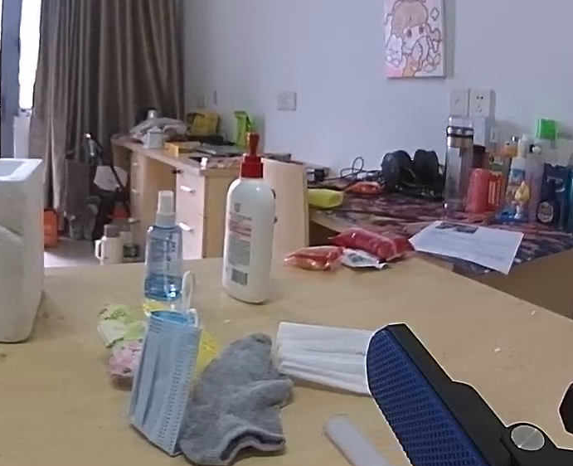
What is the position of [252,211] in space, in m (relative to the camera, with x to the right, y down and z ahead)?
(-0.039, -0.025, 0.585)

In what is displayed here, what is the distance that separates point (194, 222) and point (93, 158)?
1498mm

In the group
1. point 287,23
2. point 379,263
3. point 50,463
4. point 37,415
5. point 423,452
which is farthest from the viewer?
point 287,23

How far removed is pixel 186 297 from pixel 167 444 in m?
0.300

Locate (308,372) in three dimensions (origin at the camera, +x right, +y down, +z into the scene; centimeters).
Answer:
(2.2, 11.8, 42.6)

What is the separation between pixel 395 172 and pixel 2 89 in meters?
3.165

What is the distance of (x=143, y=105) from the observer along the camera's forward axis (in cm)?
369.5

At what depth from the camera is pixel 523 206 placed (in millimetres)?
1195

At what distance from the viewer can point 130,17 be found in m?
3.503

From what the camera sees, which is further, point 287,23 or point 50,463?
point 287,23

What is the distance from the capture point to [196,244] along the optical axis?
203.1cm

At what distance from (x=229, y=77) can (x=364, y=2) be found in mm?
1353

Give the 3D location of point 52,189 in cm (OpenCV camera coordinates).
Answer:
(-168.5, -30.2, 342.1)

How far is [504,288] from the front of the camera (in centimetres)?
84.6

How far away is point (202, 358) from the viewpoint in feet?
1.371

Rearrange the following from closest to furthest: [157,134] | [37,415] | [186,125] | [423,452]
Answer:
[423,452] < [37,415] < [157,134] < [186,125]

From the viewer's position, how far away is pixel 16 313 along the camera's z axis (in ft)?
1.402

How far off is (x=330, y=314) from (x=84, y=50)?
346.0 centimetres

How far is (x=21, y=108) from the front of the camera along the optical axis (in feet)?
11.176

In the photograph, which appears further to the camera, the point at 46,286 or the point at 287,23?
the point at 287,23

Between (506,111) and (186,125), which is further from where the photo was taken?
(186,125)

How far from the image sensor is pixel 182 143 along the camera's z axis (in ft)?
9.190

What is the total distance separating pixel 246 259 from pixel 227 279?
4.9 cm
